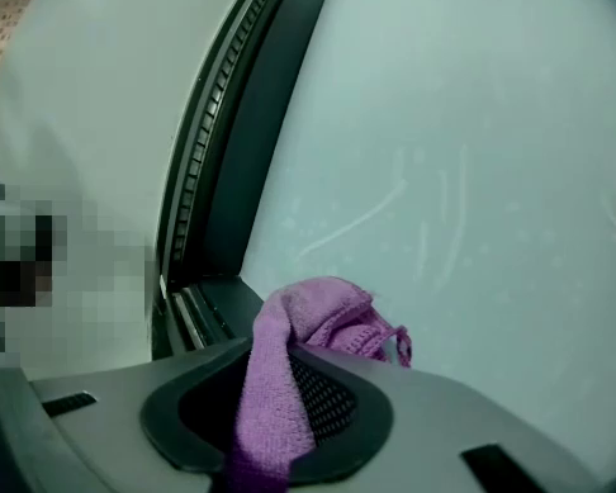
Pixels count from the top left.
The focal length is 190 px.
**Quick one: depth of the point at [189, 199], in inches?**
6.0 inches

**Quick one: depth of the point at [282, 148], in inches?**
7.5 inches

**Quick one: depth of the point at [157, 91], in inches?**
6.2 inches

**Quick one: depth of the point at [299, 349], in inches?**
3.8 inches

